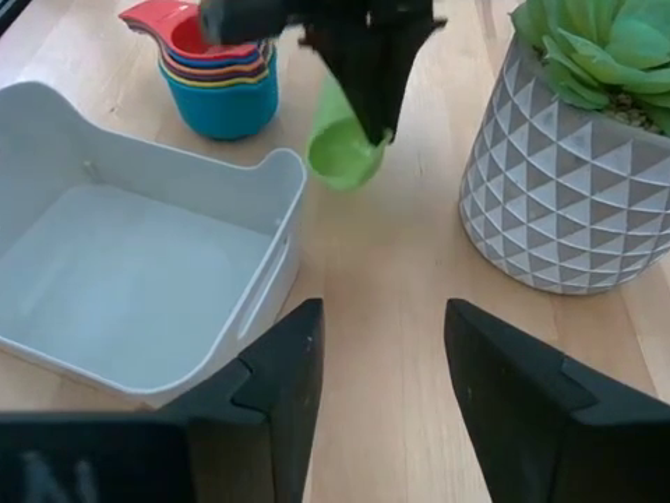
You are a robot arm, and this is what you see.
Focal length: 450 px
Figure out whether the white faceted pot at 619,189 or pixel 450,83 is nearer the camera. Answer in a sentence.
In the comparison between pixel 450,83 and the white faceted pot at 619,189, the closer to the camera is the white faceted pot at 619,189.
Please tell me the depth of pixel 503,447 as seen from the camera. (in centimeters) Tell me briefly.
Looking through the camera, pixel 503,447 is about 7.7 centimeters away.
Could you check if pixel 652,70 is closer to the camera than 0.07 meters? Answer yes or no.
No.
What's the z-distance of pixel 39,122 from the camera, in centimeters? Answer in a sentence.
From the viewpoint of this photo, pixel 39,122 is 27.8 centimeters away.
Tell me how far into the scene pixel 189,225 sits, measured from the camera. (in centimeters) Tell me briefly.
Pixel 189,225 is at a depth of 30.3 centimeters.
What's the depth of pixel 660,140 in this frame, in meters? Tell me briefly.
Along the camera's viewing axis, pixel 660,140 is 0.175 meters out.
